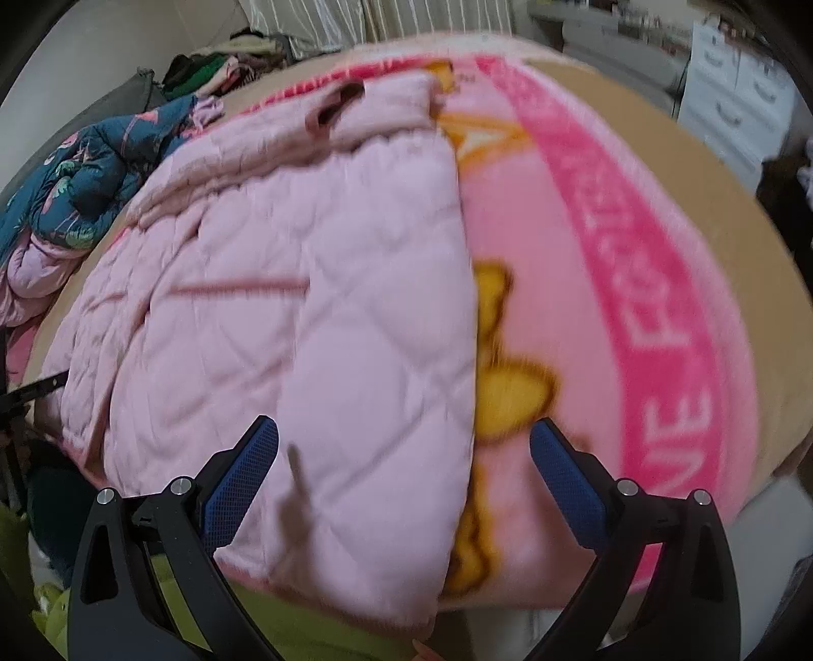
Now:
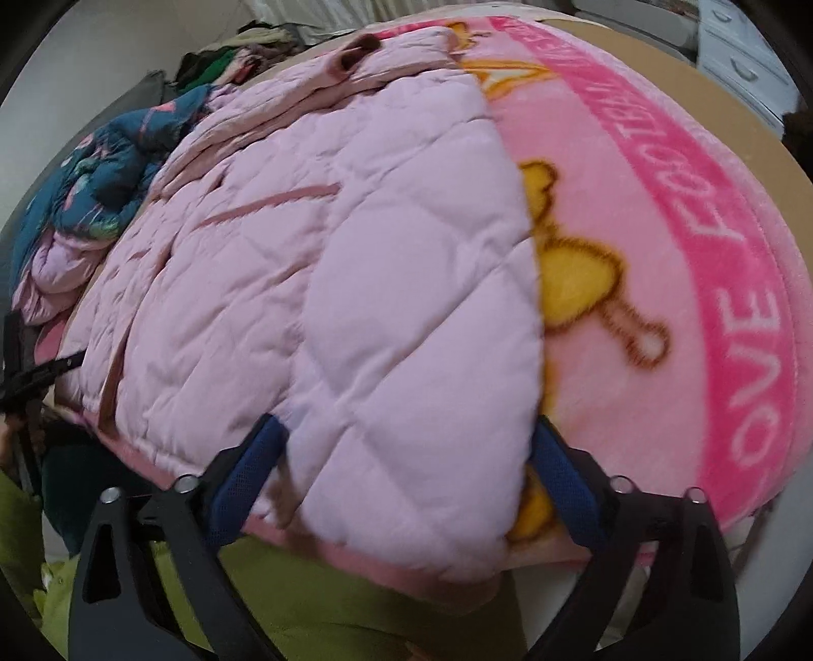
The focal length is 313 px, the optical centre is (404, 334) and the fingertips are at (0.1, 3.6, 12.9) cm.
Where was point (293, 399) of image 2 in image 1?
[272, 491]
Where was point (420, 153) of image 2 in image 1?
[385, 262]
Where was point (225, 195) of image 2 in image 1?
[200, 256]
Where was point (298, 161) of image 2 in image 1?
[271, 234]
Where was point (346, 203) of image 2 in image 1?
[314, 309]
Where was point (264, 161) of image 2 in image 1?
[239, 222]
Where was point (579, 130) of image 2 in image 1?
[543, 222]
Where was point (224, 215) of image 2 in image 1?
[200, 288]
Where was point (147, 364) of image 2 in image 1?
[137, 433]
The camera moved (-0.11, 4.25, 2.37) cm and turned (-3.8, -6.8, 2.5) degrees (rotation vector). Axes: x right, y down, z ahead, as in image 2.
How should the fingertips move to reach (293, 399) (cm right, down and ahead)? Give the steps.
Same point in image 1: (272, 491)
Lens distortion: too large to triangulate
Estimated depth ≈ 11.2 cm
Right of the camera ≈ -4.2 cm
Down from the camera ≈ 2.5 cm
From the fingertips = (right, down, depth) - fingertips = (-4.2, 2.5, 11.2) - (0.1, 3.6, 12.9) = (-4.3, -1.1, -1.7) cm
Between the fingers? maybe
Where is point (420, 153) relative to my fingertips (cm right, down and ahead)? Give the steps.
Same point in image 1: (385, 262)
Lens distortion: too large to triangulate
Estimated depth ≈ 14.4 cm
Right of the camera ≈ 0.9 cm
Down from the camera ≈ -9.4 cm
From the fingertips = (right, down, depth) - fingertips = (0.9, -9.4, 14.4) - (0.1, 3.6, 12.9) = (0.8, -13.0, 1.5) cm
Between the fingers? no
